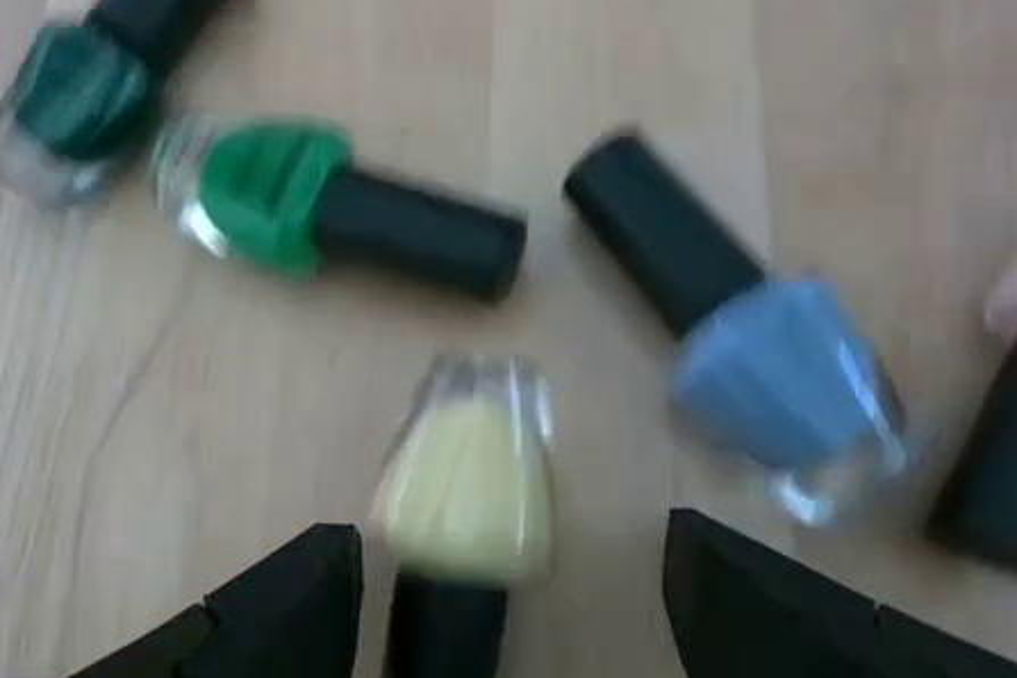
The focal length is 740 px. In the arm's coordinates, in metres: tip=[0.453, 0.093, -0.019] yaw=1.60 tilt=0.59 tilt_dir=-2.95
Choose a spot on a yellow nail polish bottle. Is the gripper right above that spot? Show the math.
Yellow nail polish bottle: pixel (460, 478)
Spot straight below the gripper: (511, 536)
Offset right in the image ≈ -0.006 m
Offset up in the image ≈ 0.006 m
Image right, in the arm's axes = (cos(yaw), sin(yaw)) = (cos(1.60), sin(1.60)) = (-0.029, 1.000)
Image up, in the arm's axes = (-sin(yaw), cos(yaw)) = (-1.000, -0.029)
Move = offset right * image right + offset up * image up = -0.006 * (-0.029, 1.000) + 0.006 * (-1.000, -0.029) = (-0.006, -0.006) m
Goal = tip + move = (0.453, 0.093) + (-0.006, -0.006) = (0.447, 0.087) m
Length of the move = sqrt((-0.006)^2 + (-0.006)^2) = 0.008 m
Lined up (within 0.02 m)? 0.008 < 0.02, so yes
